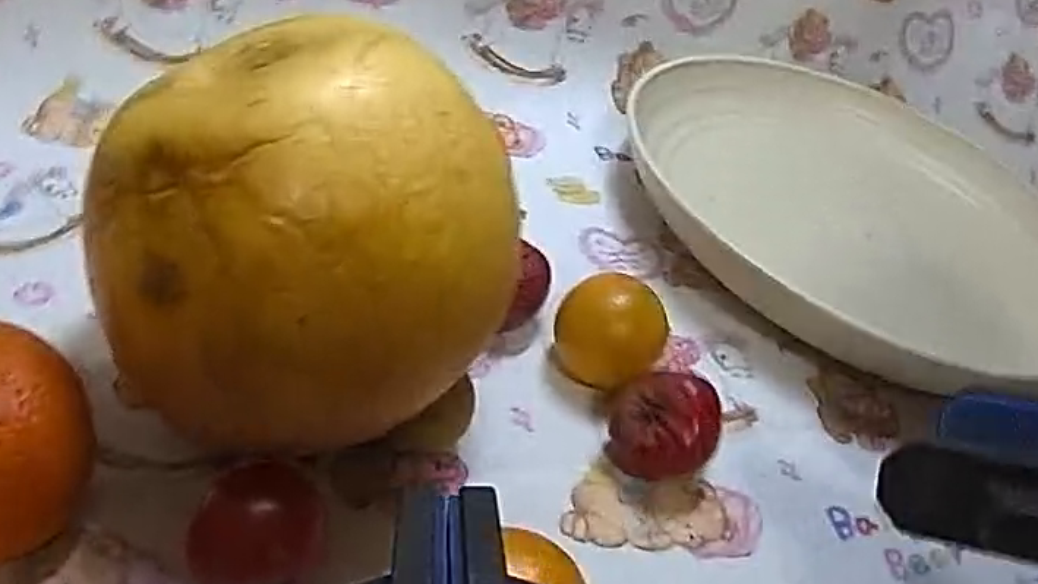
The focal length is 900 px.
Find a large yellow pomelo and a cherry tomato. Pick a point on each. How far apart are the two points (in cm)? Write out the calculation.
Large yellow pomelo: at (300, 208), depth: about 14.0 cm
Cherry tomato: at (252, 532), depth: about 15.4 cm
Gap across the image: about 5.8 cm
Depth gap = 15.4 - 14.0 = 1.4 cm
Distance = sqrt(gap across the image^2 + depth gap^2) = sqrt(5.8^2 + 1.4^2) = 6.0 cm
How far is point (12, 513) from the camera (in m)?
0.141
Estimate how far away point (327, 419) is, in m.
0.155
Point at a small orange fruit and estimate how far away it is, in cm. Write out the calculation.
Pixel: (609, 327)
Edges: (554, 356), (660, 303)
Size in pixels = sqrt((660 - 554)^2 + (356 - 303)^2) = 119 px
True size: about 2.9 cm
Depth = focal length * true size / size in pixels = 900 * 2.9 / 119 = 21.9 cm
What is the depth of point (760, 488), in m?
0.204
